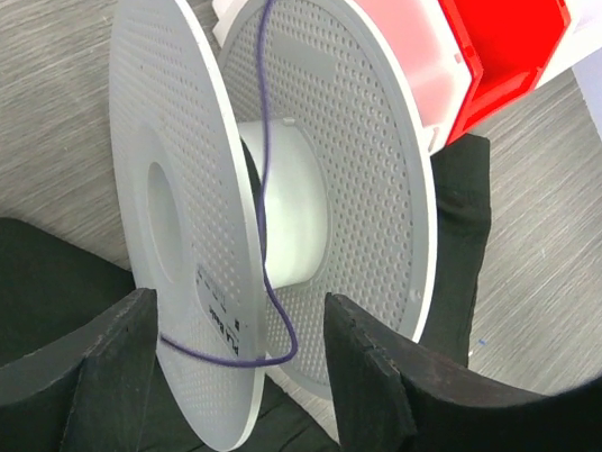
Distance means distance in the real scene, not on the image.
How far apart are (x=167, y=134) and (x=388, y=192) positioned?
8.1 cm

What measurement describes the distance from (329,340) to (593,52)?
0.526 m

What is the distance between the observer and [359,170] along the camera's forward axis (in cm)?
18.6

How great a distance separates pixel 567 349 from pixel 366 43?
0.440 m

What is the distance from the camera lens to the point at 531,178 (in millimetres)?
488

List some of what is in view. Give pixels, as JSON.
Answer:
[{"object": "cable", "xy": [216, 360]}]

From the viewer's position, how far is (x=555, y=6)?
400 mm

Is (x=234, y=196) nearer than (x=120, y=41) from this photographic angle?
Yes

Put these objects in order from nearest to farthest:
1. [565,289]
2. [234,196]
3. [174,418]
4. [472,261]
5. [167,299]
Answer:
[234,196]
[167,299]
[174,418]
[472,261]
[565,289]

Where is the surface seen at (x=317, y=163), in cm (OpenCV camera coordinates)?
(0.6, -2.6, 20.7)

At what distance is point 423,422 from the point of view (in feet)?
0.223

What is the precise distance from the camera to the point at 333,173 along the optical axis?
19.9cm

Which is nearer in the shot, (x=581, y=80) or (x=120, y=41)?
(x=120, y=41)

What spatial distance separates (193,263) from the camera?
0.173 meters

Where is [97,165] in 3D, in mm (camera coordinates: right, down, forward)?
(-129, -38, 296)

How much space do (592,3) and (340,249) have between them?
16.55 inches

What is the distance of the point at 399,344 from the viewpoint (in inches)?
3.96

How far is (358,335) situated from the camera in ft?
0.350
